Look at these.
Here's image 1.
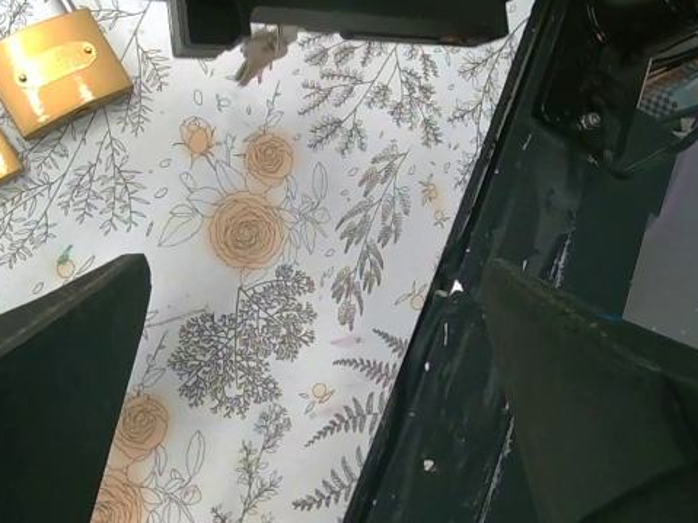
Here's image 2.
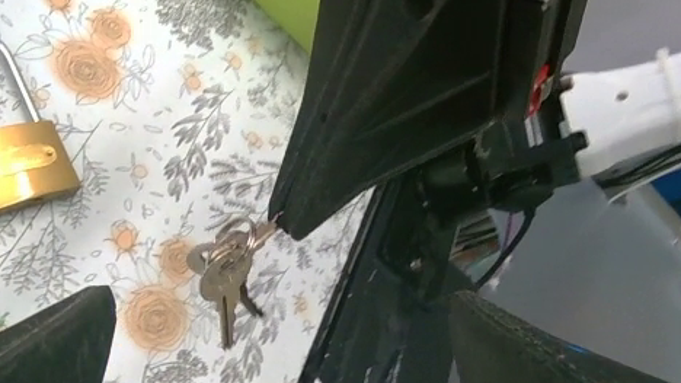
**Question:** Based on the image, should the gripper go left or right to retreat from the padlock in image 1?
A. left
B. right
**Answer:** B

